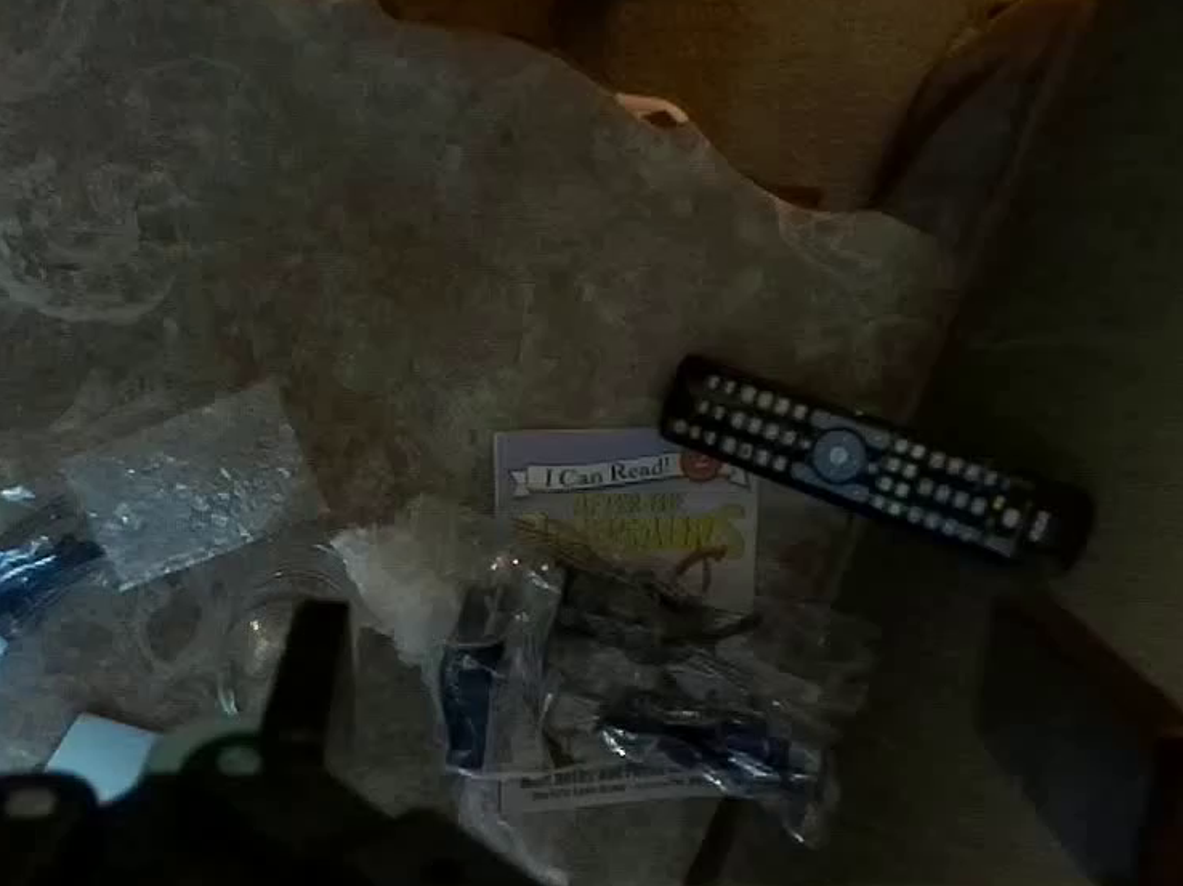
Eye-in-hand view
Suppose a toss meant for the booklet at column 637, row 487 hit the remote at column 876, row 463 instead. Did it go wide to the right or left of the target, as seen by the camera?
Right
Panning which way, right or left, would be sensible if you want the remote at column 876, row 463 centred in the shot?
Right
